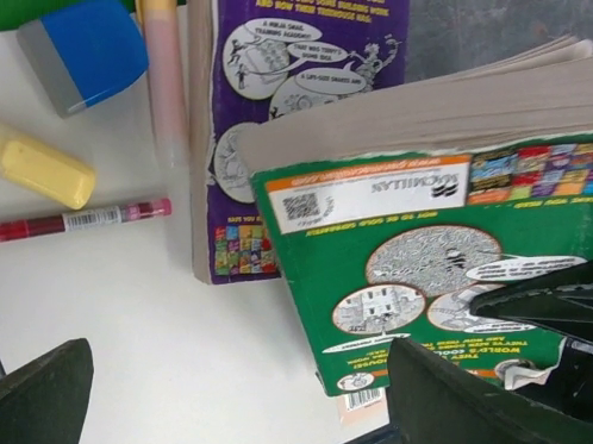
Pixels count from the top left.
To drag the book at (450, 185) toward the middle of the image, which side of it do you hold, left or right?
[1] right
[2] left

2

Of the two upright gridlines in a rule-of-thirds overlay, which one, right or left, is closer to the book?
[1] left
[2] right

2

